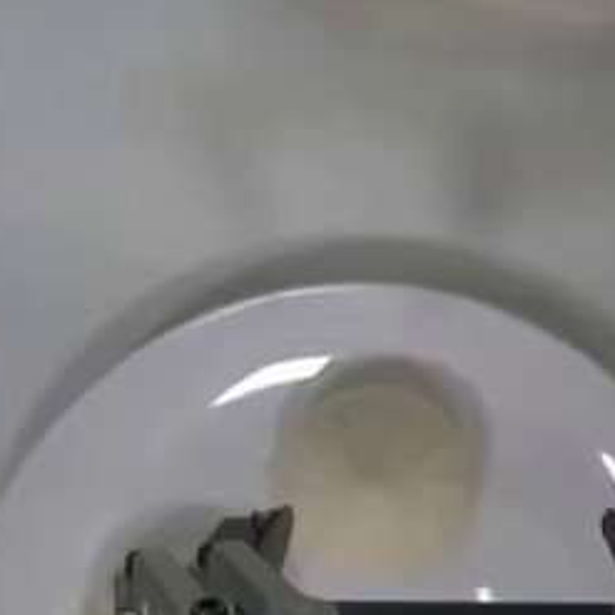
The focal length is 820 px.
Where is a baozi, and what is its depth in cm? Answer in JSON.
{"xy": [379, 449], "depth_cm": 34.5}
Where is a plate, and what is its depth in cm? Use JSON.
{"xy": [83, 519], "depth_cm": 32.5}
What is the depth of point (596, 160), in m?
0.371
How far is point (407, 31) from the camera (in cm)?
37.0
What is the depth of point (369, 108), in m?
0.365
